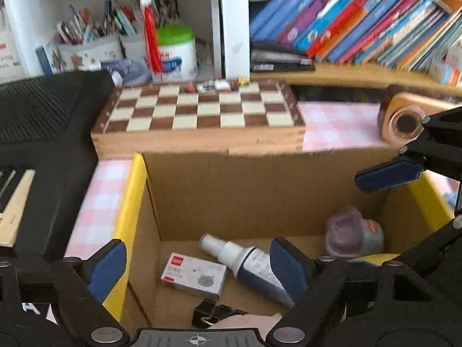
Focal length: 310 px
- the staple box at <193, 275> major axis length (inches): 2.2
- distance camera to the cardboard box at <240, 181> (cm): 25.6
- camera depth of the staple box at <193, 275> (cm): 26.6
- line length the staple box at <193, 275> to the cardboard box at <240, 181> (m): 0.094
